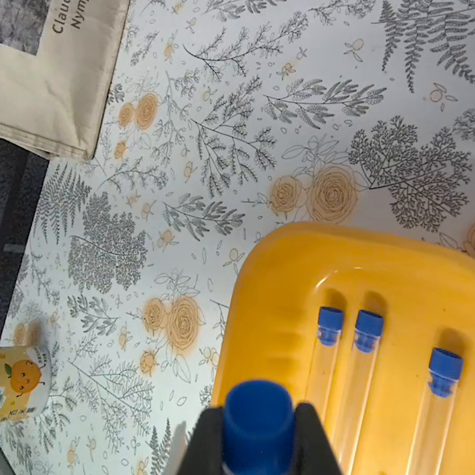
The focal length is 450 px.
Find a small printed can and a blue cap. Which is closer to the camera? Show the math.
Small printed can: at (7, 385), depth: about 47.3 cm
Blue cap: at (256, 407), depth: about 8.6 cm
Comparison: 8.6 < 47.3
Answer: blue cap
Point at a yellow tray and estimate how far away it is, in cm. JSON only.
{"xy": [443, 301], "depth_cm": 24.8}
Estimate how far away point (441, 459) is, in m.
0.233
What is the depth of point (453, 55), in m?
0.279
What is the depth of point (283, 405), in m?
0.086
